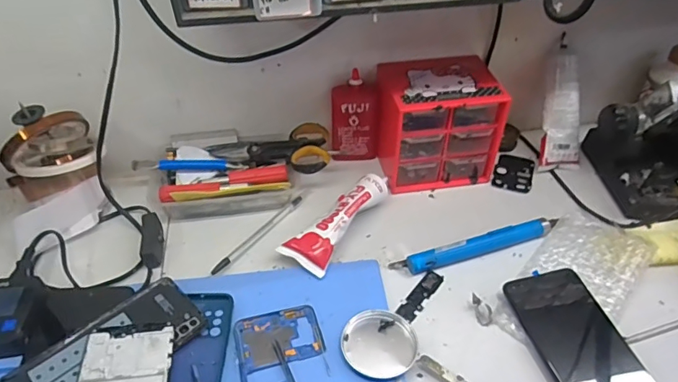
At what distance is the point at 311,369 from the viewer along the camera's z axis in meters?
0.400

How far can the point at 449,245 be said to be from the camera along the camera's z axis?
0.491 metres

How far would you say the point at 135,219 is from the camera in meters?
0.521

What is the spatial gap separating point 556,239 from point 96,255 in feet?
1.579

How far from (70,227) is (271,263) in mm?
221

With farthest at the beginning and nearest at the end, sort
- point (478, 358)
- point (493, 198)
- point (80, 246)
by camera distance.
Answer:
point (493, 198), point (80, 246), point (478, 358)

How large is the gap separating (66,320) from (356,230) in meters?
0.288

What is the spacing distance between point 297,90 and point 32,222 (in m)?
0.317

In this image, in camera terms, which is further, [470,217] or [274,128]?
[274,128]

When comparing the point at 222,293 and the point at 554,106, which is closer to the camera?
the point at 222,293

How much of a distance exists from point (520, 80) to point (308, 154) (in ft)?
0.979

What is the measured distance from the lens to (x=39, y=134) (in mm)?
490

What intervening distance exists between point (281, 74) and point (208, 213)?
7.08 inches

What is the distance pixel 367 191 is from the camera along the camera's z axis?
52.0 cm

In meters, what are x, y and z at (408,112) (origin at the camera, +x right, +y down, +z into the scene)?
(0.072, -0.081, 0.500)

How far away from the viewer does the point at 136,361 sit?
39.1 centimetres

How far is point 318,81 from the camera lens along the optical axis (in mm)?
564

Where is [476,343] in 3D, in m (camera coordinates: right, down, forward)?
(0.124, 0.136, 0.431)

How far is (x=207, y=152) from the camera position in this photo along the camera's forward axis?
574 mm

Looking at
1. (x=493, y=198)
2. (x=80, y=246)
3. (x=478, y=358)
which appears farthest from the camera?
(x=493, y=198)

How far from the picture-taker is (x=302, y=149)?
55.6 cm

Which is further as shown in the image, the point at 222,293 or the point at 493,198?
the point at 493,198

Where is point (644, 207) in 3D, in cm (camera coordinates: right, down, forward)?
(33.6, 1.8, 52.8)
